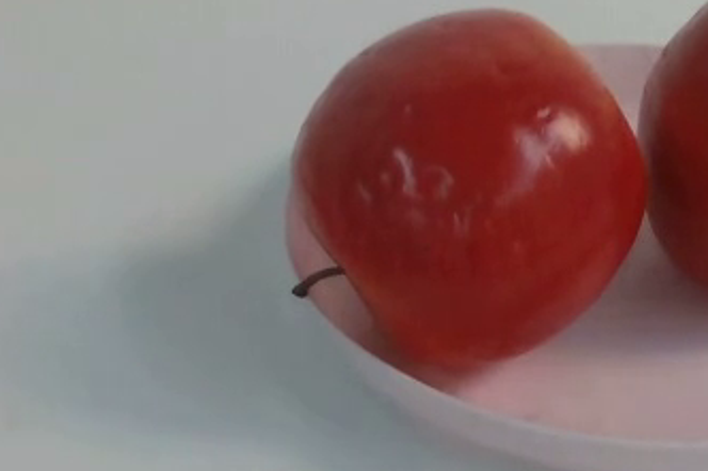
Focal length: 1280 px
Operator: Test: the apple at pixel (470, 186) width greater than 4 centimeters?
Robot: Yes.
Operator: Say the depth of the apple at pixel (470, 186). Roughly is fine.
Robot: 26 centimeters.
